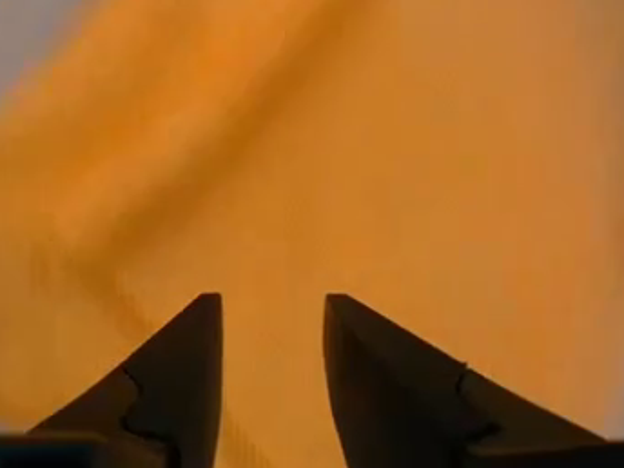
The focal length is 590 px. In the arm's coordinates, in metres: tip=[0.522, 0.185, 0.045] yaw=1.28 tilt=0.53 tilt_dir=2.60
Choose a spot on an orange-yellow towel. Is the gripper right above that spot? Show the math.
Orange-yellow towel: pixel (385, 102)
Going straight down, the gripper lands at: (244, 327)
Gap right in the picture ≈ 0.041 m
Gap up in the picture ≈ 0.065 m
Picture right, in the arm's axes = (cos(yaw), sin(yaw)) = (cos(1.28), sin(1.28)) = (0.287, 0.958)
Picture up, in the arm's axes = (-sin(yaw), cos(yaw)) = (-0.958, 0.287)
Move = gap right × picture right + gap up × picture up = 0.041 × (0.287, 0.958) + 0.065 × (-0.958, 0.287) = (-0.051, 0.058) m
Goal = tip + move = (0.522, 0.185) + (-0.051, 0.058) = (0.471, 0.243) m
Distance to move = √((-0.051)² + 0.058²) = 0.077 m
Lined up (within 0.02 m)? 0.077 ≥ 0.02, so no
